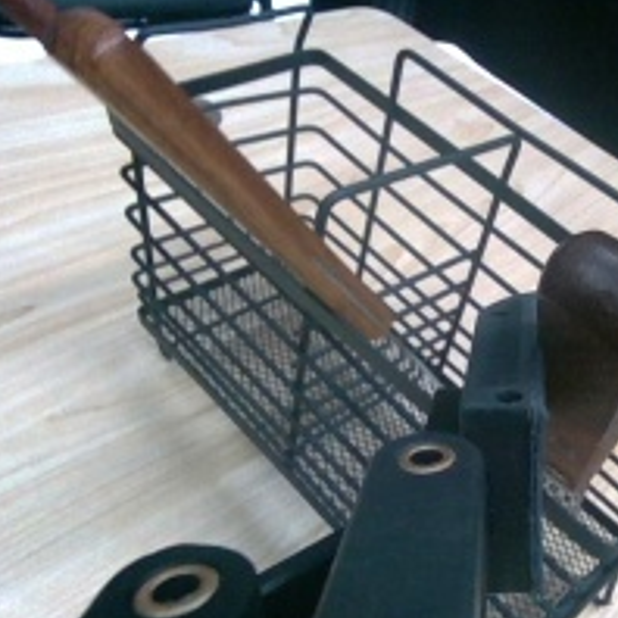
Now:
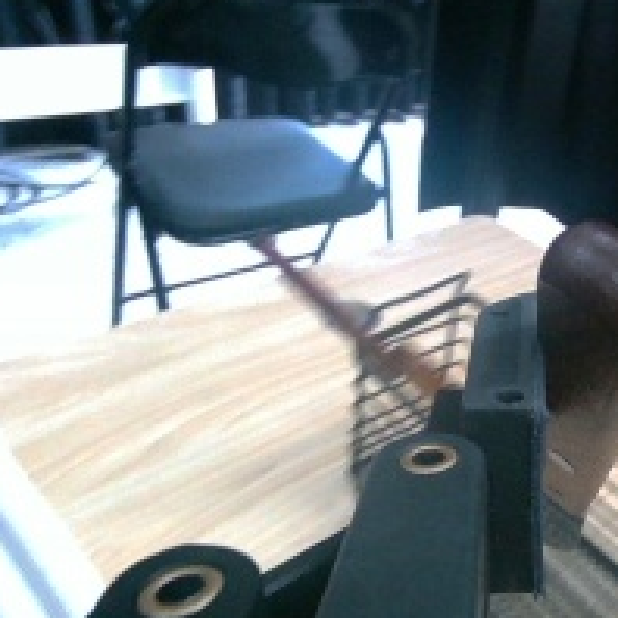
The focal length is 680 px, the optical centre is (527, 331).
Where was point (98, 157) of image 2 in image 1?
out of view
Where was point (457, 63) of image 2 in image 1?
out of view
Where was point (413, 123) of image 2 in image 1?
out of view
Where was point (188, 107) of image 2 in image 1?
out of view
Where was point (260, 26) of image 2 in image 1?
out of view
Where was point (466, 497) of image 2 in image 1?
on the gripper
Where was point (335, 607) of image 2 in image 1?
on the gripper
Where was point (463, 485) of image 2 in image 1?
on the gripper
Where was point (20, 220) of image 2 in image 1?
out of view
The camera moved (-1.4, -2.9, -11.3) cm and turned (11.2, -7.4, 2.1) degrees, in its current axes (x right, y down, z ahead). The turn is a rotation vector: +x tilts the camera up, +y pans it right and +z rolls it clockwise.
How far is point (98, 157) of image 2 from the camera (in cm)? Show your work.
Same point in image 1: out of view, so can't triangulate
Estimated depth ≈ 196.9 cm
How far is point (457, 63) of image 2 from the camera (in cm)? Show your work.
Same point in image 1: out of view, so can't triangulate
Estimated depth ≈ 155.5 cm
